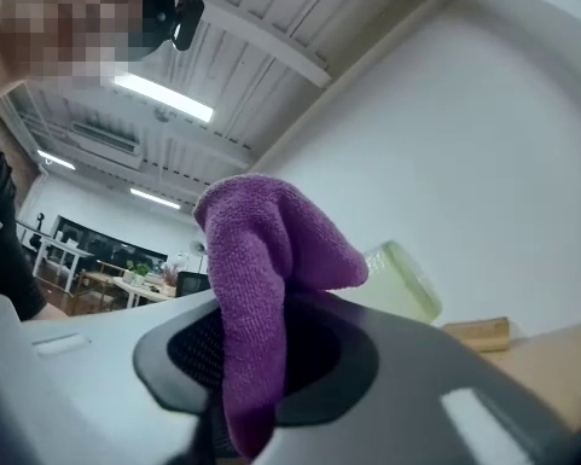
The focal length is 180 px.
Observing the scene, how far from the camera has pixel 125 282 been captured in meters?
1.209

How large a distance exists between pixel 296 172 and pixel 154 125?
1944mm

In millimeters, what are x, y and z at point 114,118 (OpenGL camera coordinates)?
(-2647, 1623, -1634)

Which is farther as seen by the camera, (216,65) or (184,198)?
(184,198)

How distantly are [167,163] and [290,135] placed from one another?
2550 millimetres

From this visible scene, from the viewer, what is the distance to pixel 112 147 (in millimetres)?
1966

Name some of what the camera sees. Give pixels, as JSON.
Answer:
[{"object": "mug", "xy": [404, 279]}, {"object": "cloth", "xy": [261, 257]}]

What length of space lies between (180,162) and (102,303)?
2.583 m

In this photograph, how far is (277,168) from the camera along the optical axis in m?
1.915

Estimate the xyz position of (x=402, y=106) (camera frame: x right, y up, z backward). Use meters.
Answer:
(0.663, 0.662, -0.815)

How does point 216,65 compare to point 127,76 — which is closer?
point 127,76

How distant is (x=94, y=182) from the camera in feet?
8.578

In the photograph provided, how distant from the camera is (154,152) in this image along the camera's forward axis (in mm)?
2455

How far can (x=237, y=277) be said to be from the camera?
6.7 centimetres

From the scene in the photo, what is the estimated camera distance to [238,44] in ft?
3.419

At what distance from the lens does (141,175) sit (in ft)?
9.356

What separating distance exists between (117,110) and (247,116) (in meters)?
1.765

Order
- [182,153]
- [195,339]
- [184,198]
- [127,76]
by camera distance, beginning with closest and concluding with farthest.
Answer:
[195,339] < [127,76] < [182,153] < [184,198]
